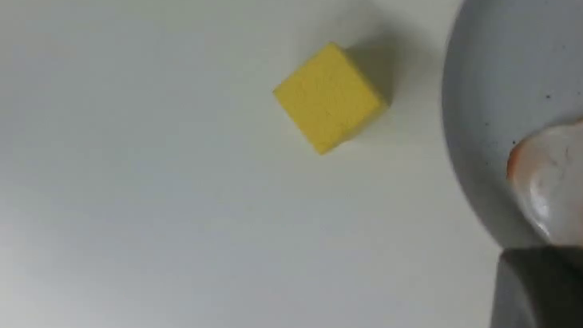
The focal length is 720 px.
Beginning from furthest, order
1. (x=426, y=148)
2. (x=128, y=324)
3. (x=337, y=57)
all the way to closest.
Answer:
(x=128, y=324) → (x=426, y=148) → (x=337, y=57)

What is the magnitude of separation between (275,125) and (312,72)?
50 millimetres

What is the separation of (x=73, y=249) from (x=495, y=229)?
216 mm

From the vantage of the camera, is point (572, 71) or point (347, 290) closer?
point (572, 71)

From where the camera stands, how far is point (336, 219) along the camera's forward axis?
0.351 meters

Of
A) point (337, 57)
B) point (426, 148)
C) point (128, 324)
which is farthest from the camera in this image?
point (128, 324)

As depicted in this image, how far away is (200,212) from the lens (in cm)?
36.8

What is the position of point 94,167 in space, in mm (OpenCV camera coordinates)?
(-105, 2, 382)

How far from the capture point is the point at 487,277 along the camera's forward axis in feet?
1.099

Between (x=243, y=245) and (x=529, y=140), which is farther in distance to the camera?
(x=243, y=245)

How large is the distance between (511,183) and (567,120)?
3.6cm

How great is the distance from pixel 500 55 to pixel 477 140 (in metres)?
0.040

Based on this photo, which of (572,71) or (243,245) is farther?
(243,245)

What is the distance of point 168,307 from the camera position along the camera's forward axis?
37.4 cm

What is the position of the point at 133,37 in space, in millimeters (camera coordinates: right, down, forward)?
(-83, -66, 374)

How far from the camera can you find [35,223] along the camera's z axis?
1.286 feet

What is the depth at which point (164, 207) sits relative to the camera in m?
0.373

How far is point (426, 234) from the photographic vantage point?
34.1 centimetres

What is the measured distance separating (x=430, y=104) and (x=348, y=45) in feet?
0.157

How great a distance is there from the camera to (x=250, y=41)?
0.359 metres

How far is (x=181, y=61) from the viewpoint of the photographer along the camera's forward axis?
0.368 meters

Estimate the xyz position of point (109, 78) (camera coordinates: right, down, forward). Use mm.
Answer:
(-96, -45, 378)
